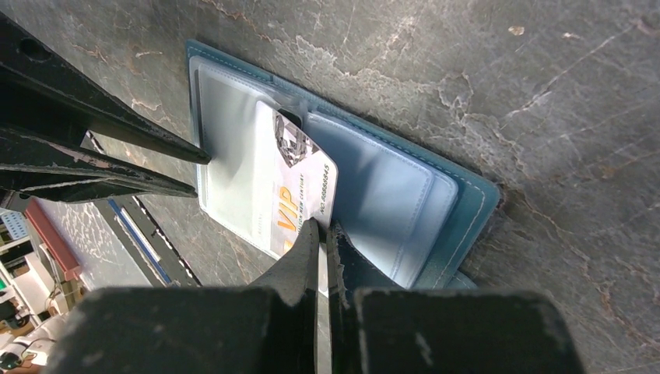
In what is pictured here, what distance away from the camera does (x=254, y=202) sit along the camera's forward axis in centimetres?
17.8

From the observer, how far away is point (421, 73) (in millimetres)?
107

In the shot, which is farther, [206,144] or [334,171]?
[206,144]

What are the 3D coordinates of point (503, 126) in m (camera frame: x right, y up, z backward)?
(0.052, 0.018, -0.099)

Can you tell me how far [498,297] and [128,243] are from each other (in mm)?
432

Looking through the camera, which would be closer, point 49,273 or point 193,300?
point 193,300

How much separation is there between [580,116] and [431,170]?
0.140ft

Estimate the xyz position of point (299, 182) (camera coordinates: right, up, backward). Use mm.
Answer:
(-13, 2, -145)

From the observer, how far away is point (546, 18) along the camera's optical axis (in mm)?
83

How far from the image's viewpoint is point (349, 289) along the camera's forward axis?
7.5 centimetres

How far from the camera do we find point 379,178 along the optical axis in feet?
0.417

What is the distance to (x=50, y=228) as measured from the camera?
65.0cm

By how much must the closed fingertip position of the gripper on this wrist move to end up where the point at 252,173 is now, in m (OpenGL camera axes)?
(-0.037, 0.024, -0.020)

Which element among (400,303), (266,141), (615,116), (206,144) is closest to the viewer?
(400,303)

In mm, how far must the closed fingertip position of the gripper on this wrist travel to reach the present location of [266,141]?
46

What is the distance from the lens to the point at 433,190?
11.6 cm

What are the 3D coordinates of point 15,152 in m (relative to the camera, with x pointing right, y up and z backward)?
(-0.120, 0.014, -0.129)

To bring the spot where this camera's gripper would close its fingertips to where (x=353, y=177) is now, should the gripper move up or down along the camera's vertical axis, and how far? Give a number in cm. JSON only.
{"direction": "up", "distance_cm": 2.1}

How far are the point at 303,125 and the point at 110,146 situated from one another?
25.1 centimetres

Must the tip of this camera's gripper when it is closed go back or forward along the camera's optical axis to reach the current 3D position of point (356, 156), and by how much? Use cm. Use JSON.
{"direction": "back", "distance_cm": 2.0}

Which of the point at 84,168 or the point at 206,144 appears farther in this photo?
the point at 206,144

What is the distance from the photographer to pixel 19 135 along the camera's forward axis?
0.426 ft

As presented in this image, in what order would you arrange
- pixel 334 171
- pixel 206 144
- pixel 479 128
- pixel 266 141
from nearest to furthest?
pixel 479 128 → pixel 334 171 → pixel 266 141 → pixel 206 144

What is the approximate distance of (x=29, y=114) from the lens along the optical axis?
0.157 m

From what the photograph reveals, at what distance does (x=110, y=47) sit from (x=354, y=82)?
20.0cm

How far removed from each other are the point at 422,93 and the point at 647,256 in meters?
0.077

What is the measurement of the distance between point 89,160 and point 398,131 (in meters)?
0.130
